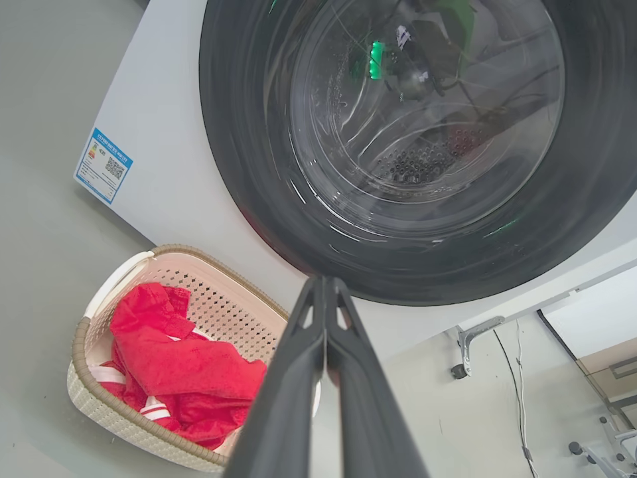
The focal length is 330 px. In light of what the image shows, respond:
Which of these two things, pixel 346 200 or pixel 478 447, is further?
pixel 478 447

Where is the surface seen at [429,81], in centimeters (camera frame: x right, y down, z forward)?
(12.4, -17.5, 35.2)

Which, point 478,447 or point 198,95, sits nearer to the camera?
point 198,95

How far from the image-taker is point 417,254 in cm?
40.8

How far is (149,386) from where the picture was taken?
0.36m

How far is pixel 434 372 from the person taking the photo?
1014 millimetres

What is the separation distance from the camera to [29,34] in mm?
605

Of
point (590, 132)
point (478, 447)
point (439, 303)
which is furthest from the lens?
point (478, 447)

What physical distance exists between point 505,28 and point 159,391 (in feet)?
1.69

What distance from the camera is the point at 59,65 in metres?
0.62

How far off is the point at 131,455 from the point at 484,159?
1.766ft

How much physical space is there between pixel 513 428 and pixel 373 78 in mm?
1420

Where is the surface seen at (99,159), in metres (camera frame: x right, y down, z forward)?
(-0.315, -0.115, 0.468)

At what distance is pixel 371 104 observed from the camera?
0.38 metres

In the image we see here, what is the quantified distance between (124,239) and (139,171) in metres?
0.13

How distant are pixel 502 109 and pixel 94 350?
1.740ft

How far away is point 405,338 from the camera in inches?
20.33

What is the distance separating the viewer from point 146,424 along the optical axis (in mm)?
288

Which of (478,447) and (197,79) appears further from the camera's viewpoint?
(478,447)

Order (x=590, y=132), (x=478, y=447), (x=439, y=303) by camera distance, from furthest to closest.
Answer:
1. (x=478, y=447)
2. (x=439, y=303)
3. (x=590, y=132)

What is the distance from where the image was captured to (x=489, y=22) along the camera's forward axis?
0.30 metres

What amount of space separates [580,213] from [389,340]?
12.55 inches

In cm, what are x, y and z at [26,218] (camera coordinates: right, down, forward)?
(-40.0, -2.9, 44.4)
